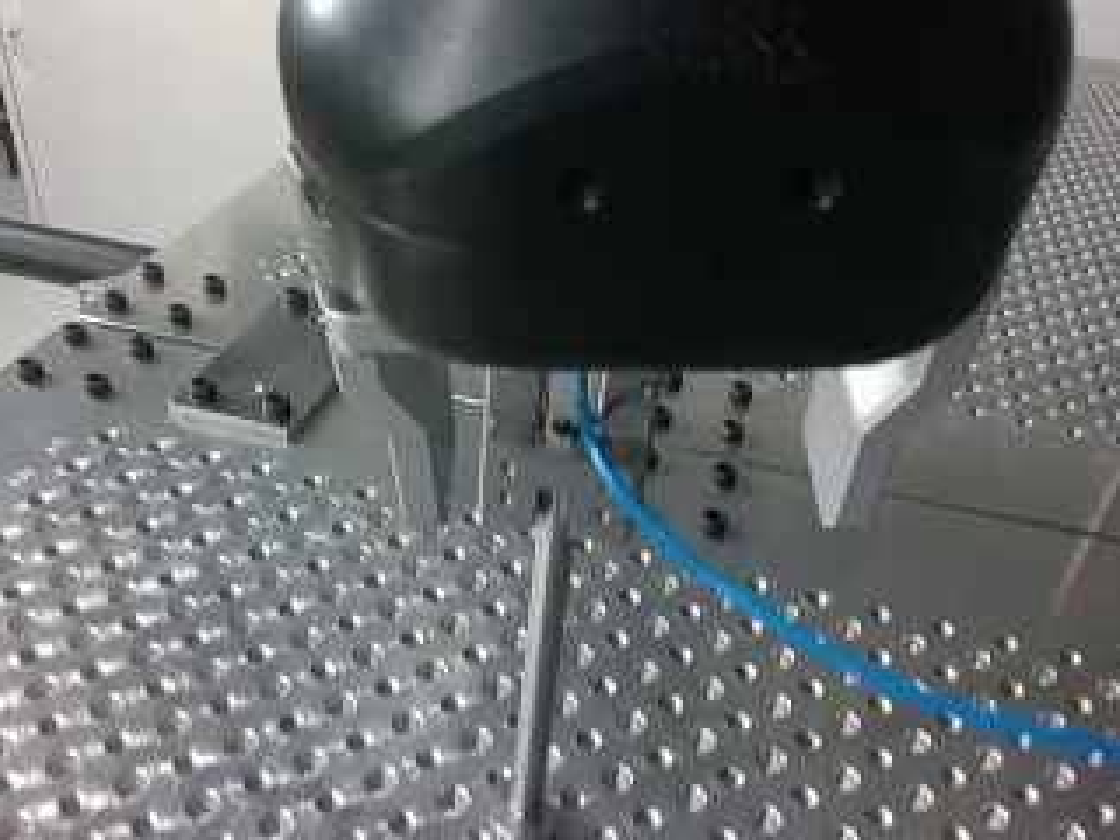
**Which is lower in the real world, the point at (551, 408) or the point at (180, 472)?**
The point at (180, 472) is lower.

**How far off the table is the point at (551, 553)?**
It's 9.5 centimetres up.

